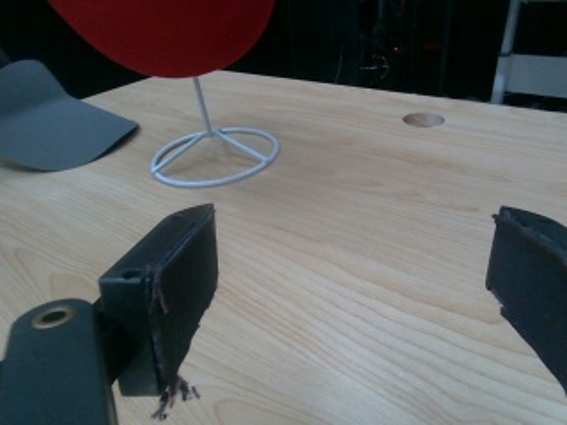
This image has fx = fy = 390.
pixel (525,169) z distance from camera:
0.33 meters
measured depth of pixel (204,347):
0.22 meters
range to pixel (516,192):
0.31 meters
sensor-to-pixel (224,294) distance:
0.25 meters
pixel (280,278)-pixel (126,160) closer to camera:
Pixel (280,278)
